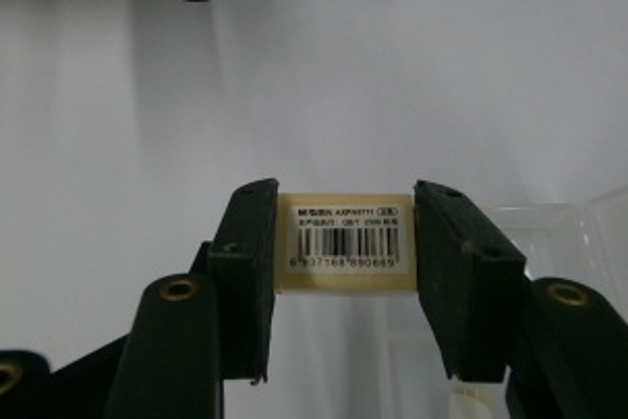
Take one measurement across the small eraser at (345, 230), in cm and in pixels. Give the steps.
Real span ≈ 1.9 cm
Edges: (344, 291), (346, 195)
Apparent span = √((346 − 344)² + (291 − 195)²) = 96 px
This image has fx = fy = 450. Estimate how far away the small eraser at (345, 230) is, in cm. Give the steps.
Distance = focal length × real span / apparent span = 450 × 1.9 / 96 = 8.9 cm
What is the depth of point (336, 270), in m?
0.09
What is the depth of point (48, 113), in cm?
20.1
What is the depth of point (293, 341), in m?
0.16
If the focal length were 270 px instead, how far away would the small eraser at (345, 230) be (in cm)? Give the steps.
Distance = focal length × real span / apparent span = 270 × 1.9 / 96 = 5.3 cm
